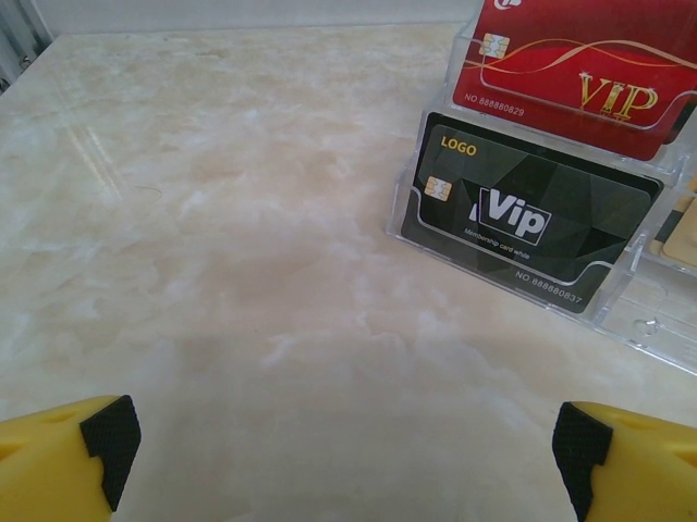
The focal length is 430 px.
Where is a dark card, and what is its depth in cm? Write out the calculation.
Pixel: (497, 200)
Edge pixels: (414, 184), (623, 248)
Size in pixels = √((623 − 414)² + (248 − 184)²) = 219 px
Real size ≈ 8.5 cm
Distance from the camera = focal length × real size / size in pixels = 430 × 8.5 / 219 = 16.7 cm
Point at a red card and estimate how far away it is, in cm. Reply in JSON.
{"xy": [611, 64], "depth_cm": 15.7}
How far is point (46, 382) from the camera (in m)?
0.170
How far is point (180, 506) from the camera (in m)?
0.140
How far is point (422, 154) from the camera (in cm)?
18.5
